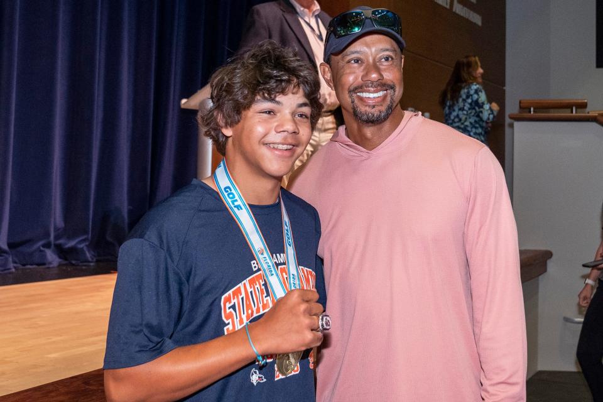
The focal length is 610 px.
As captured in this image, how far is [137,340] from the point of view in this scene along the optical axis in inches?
42.4

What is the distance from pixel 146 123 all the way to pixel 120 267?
4966 millimetres

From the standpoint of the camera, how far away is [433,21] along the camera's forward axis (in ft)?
19.6

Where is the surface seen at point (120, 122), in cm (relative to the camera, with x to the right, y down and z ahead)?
(-166, -72, 557)

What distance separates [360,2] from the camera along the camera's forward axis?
4.17 metres

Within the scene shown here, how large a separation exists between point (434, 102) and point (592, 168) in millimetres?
1587

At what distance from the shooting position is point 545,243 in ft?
17.5

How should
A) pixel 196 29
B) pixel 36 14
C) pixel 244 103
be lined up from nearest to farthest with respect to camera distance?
1. pixel 244 103
2. pixel 36 14
3. pixel 196 29

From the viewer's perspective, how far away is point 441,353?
1439 millimetres

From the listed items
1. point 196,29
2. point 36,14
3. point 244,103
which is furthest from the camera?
point 196,29

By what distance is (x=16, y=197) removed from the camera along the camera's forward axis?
4.90 metres

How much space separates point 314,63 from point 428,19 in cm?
353

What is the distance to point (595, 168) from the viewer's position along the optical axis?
520 centimetres

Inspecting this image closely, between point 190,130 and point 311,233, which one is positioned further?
point 190,130

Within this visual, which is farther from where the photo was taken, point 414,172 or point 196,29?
point 196,29

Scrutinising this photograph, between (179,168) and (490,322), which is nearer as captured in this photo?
(490,322)

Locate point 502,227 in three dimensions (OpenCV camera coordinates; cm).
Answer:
(49, 6, 148)

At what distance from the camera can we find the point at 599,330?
355 centimetres

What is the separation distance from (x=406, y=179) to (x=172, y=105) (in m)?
4.90

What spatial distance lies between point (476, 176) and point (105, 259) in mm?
4509

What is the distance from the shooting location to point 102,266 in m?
5.09

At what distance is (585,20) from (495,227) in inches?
320

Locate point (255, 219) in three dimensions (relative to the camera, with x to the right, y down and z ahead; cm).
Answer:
(-10, 4, 132)
